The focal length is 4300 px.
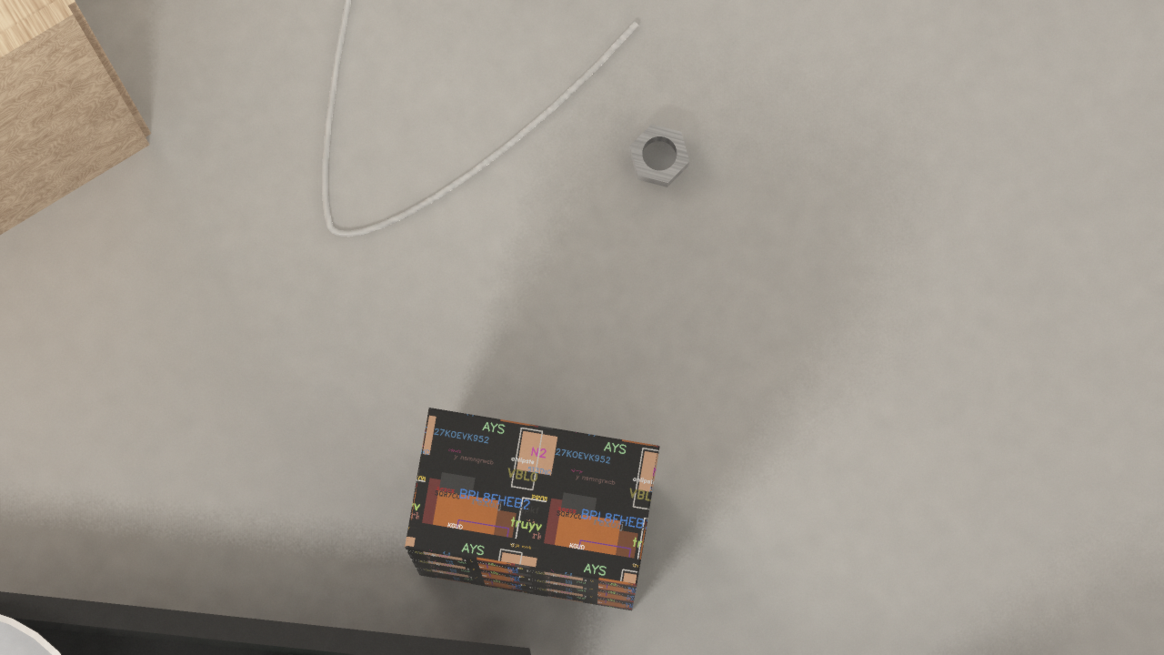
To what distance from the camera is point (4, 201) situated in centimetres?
200.3

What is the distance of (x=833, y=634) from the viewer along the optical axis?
2041mm

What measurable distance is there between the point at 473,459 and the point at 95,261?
0.28 meters

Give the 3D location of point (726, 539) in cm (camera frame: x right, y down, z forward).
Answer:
(6.9, 10.1, 204.7)

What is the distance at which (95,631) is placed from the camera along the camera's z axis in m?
2.02

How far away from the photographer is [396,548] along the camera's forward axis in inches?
80.58

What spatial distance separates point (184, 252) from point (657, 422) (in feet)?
0.79

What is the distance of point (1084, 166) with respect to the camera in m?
2.07

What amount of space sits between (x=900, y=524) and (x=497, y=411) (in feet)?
0.66

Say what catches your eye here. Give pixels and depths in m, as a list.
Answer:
- nut (664, 136): 2.058 m

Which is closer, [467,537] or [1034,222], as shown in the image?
[467,537]

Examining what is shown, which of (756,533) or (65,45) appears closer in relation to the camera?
(65,45)

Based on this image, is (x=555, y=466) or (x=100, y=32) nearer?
(x=555, y=466)

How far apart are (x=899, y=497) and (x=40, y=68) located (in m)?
0.49

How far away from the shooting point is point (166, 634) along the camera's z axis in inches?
77.49

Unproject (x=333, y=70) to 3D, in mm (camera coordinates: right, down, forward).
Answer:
(-120, -124, 2073)

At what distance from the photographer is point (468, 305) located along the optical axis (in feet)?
6.76

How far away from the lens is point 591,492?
187.2 cm
